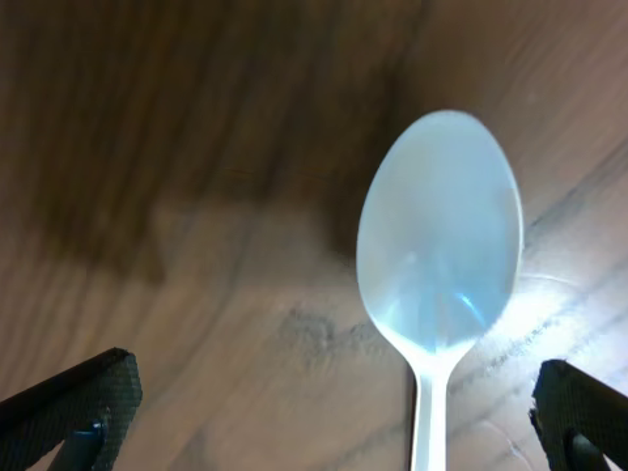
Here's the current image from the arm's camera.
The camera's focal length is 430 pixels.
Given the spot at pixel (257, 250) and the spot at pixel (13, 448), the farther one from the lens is the spot at pixel (257, 250).
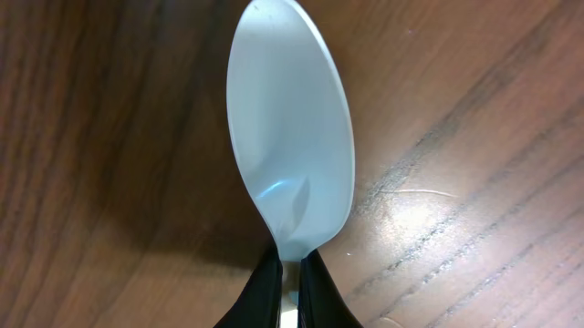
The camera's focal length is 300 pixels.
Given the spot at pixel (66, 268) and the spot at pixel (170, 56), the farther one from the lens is the spot at pixel (66, 268).
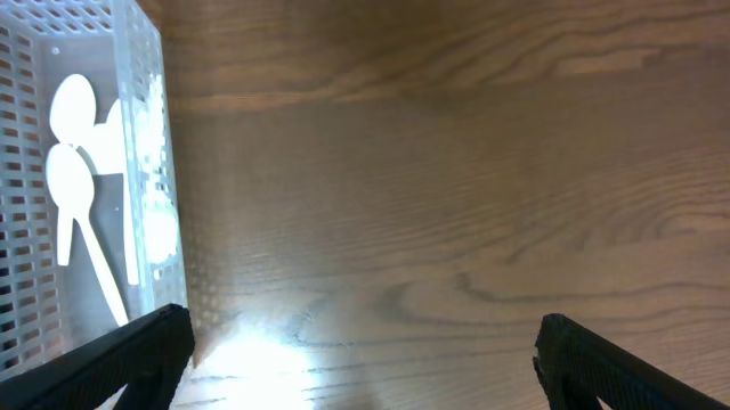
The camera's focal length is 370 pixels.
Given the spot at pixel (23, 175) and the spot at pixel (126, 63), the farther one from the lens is the spot at pixel (23, 175).
